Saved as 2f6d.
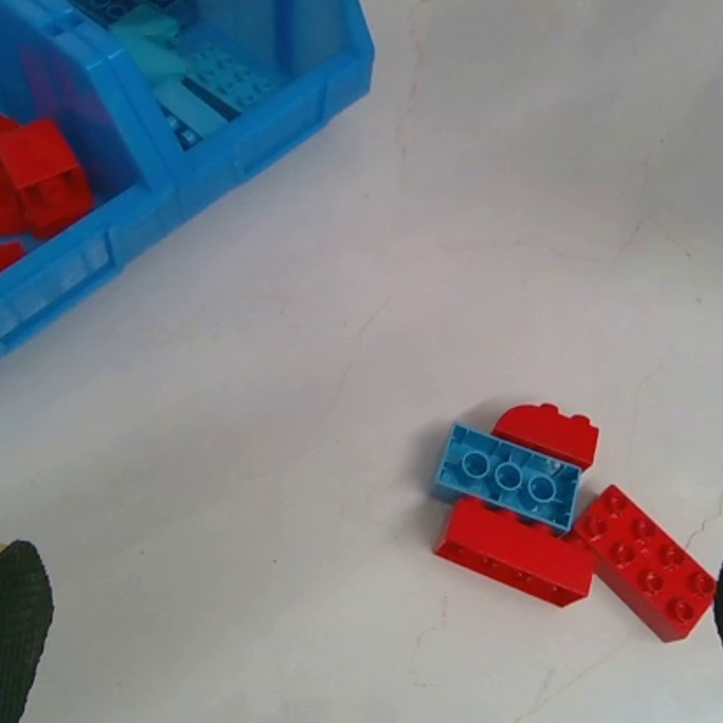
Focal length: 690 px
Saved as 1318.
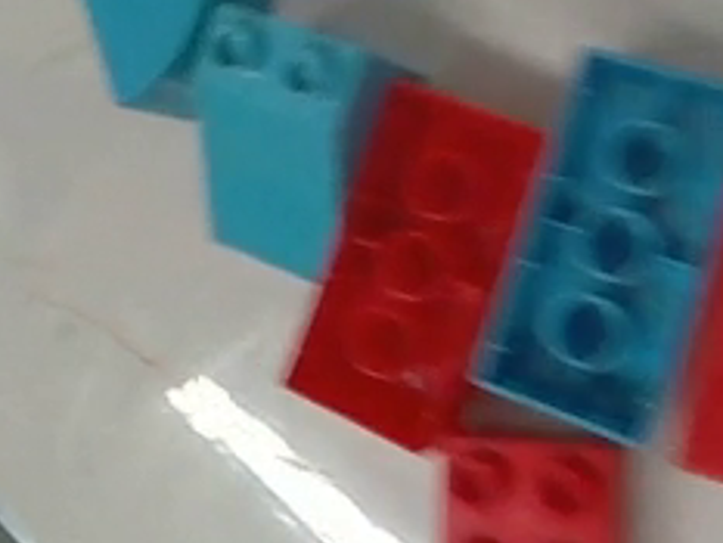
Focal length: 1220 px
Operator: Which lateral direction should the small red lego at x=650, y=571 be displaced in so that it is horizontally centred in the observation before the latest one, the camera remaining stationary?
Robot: Left.
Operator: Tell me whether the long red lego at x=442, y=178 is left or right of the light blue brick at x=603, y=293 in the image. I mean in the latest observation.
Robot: Left.
